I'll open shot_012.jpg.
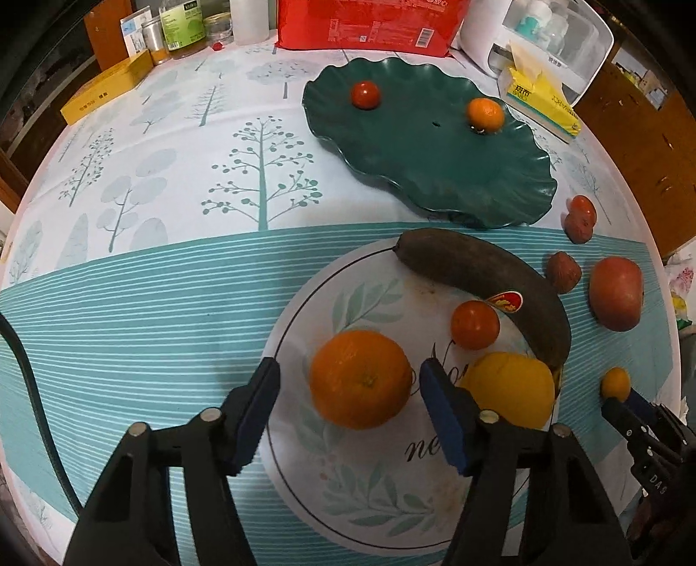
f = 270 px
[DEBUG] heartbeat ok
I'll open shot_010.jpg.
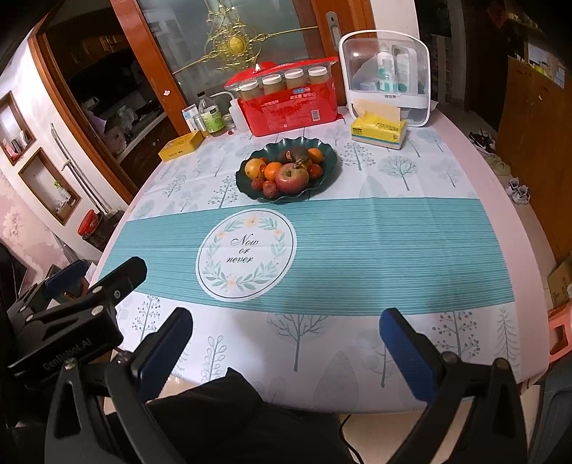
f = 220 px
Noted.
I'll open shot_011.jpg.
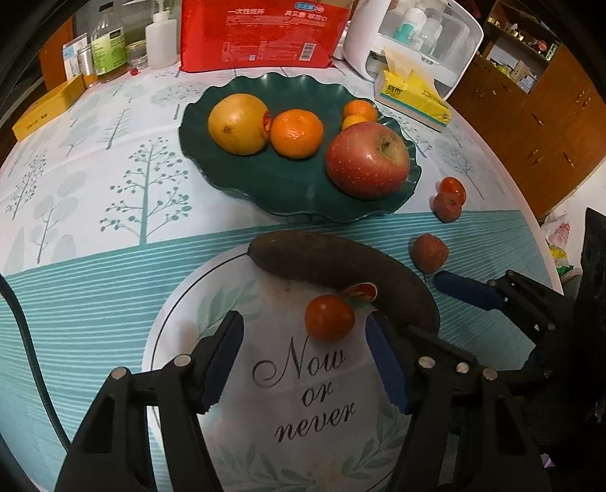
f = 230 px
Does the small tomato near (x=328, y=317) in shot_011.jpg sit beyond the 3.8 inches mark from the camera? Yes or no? yes
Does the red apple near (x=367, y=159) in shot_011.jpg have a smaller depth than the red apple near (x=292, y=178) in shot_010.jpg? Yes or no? yes
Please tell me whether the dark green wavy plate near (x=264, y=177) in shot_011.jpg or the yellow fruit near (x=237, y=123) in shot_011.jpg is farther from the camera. the dark green wavy plate
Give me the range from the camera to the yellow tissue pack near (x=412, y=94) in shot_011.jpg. 11.0 inches
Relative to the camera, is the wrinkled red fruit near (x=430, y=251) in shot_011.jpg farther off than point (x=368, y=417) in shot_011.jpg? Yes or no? yes
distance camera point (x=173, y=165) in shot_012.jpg 6.7 inches
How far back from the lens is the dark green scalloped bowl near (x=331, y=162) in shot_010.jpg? 18.9 inches
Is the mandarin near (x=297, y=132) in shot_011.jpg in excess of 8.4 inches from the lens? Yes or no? no
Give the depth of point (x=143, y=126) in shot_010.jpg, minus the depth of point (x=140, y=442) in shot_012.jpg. 55.2 inches
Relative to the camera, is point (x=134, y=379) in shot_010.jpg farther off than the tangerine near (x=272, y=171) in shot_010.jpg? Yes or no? no
